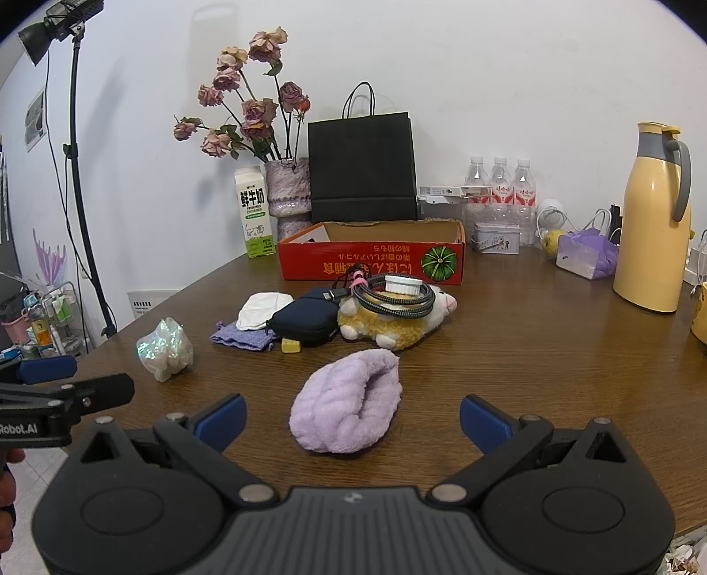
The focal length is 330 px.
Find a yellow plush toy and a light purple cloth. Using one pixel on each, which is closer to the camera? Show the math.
Yellow plush toy: at (396, 334), depth ≈ 33.1 cm
Light purple cloth: at (344, 408), depth ≈ 20.8 cm
Comparison: 20.8 < 33.1
Closer to the camera: light purple cloth
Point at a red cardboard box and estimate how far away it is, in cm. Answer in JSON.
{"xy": [428, 250], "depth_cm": 50.5}
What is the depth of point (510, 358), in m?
0.319
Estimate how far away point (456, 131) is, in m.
0.708
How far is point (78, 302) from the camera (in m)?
1.318
